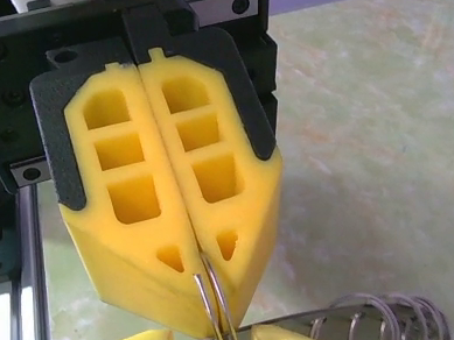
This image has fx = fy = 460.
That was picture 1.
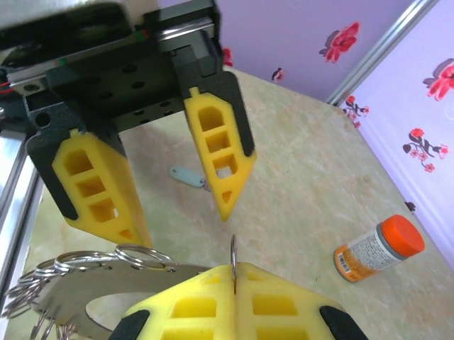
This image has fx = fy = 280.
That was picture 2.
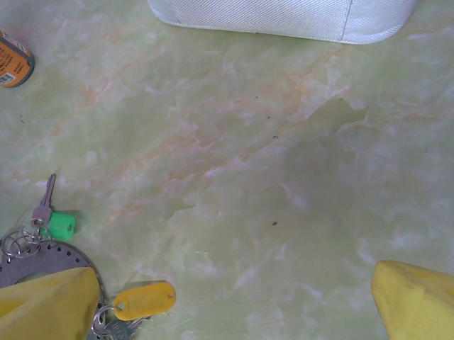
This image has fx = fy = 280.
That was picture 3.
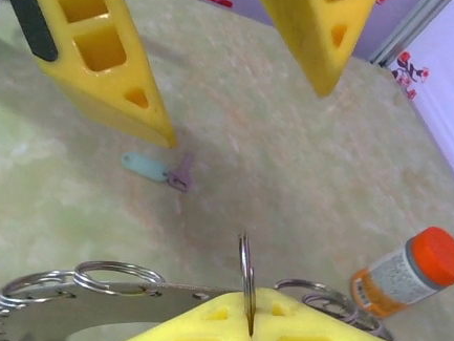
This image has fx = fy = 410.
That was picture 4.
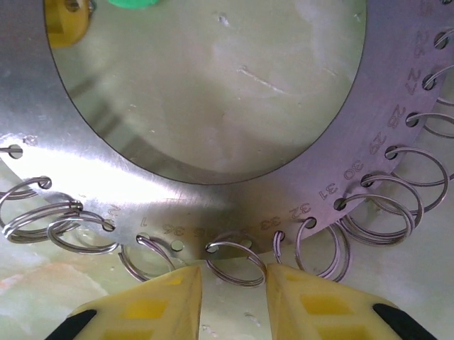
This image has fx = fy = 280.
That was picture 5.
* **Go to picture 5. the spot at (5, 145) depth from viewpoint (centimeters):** 8.2
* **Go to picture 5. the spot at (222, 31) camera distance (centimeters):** 8.1
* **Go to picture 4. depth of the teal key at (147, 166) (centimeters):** 40.6
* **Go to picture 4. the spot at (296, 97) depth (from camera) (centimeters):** 60.8
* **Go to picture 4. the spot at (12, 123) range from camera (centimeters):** 36.7
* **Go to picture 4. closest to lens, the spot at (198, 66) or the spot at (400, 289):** spot at (400, 289)
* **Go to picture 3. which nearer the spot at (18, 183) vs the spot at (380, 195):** spot at (380, 195)
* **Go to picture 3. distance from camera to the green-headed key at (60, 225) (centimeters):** 24.7
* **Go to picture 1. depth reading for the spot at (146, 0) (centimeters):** 12.8
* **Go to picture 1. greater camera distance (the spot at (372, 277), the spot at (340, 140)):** spot at (340, 140)
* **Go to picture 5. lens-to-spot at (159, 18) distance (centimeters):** 8.0
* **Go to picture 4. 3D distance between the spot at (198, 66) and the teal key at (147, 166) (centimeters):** 19.5
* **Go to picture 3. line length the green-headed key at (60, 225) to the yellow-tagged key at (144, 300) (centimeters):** 10.4
